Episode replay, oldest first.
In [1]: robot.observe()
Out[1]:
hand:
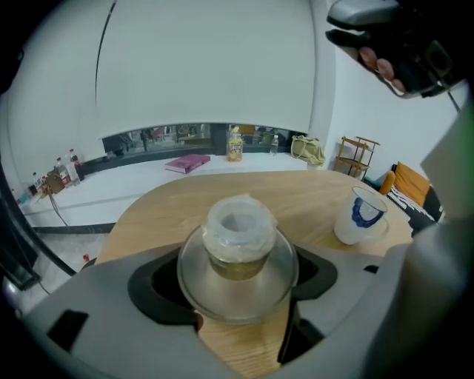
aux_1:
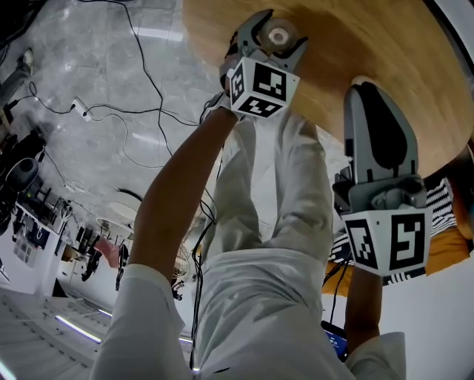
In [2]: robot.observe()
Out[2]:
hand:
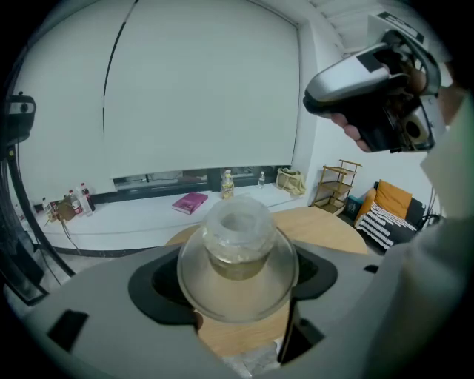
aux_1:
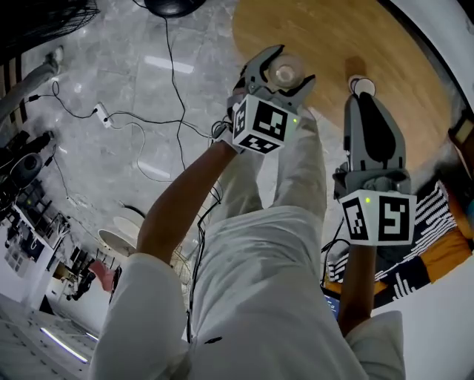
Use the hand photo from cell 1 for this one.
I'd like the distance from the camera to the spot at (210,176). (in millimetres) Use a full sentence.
Relative to the camera, the spot at (210,176) sits at a depth of 370mm.
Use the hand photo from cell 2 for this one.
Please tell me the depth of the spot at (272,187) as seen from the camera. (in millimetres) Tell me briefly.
From the lens, the spot at (272,187) is about 1218mm away.
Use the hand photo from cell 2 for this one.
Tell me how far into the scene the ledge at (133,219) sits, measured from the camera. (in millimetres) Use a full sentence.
The distance between the lens and the ledge at (133,219) is 600mm.
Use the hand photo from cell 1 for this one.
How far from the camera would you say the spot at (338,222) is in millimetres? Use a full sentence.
Relative to the camera, the spot at (338,222) sits at a depth of 175mm.
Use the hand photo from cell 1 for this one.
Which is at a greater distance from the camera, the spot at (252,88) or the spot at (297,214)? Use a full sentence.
Measured from the camera, the farther of the spot at (252,88) and the spot at (297,214) is the spot at (252,88).
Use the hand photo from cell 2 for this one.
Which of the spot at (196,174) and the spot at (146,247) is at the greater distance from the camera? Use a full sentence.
Of the two, the spot at (196,174) and the spot at (146,247), the farther is the spot at (196,174).
